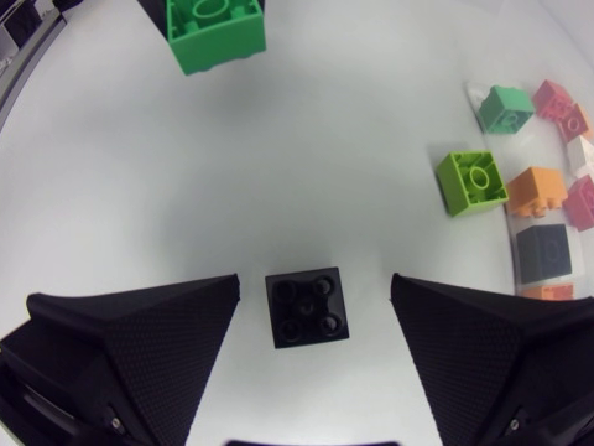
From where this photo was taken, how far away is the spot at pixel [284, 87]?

about 169 millimeters

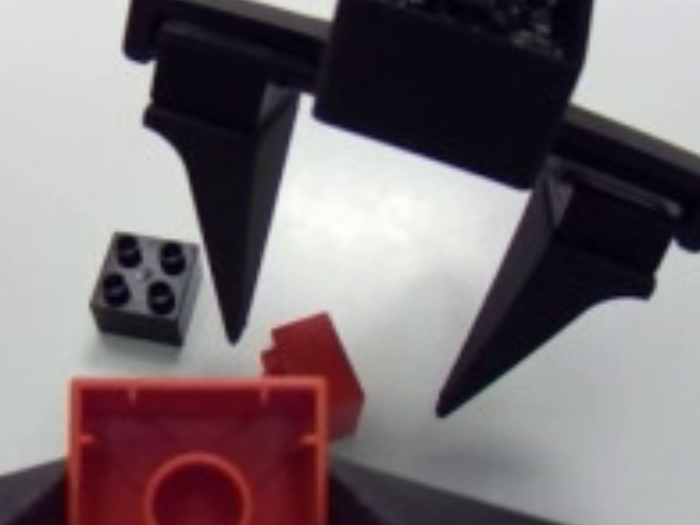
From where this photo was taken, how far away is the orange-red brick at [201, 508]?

about 98 millimeters

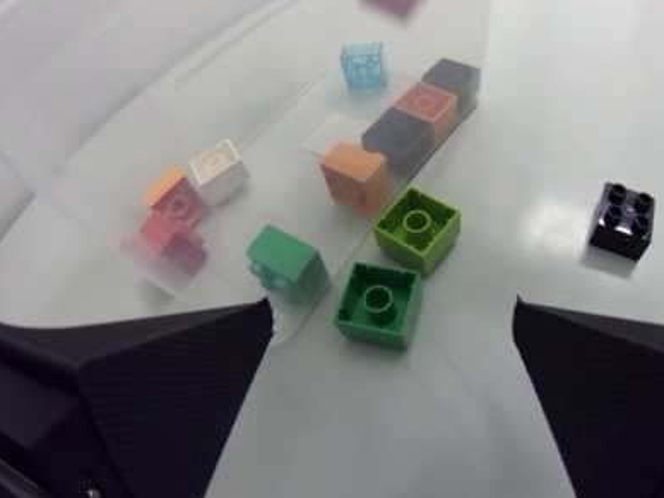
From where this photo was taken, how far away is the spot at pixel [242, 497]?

about 155 millimeters

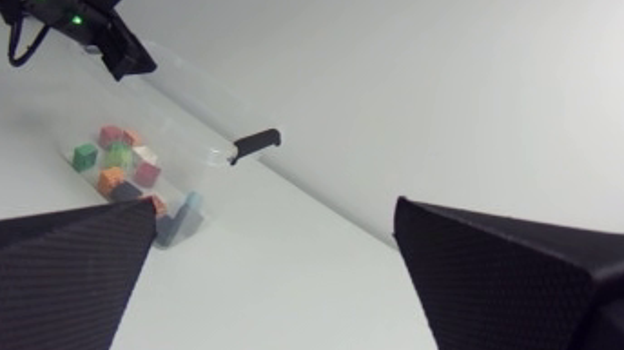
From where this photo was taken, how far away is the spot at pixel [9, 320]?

about 47 millimeters

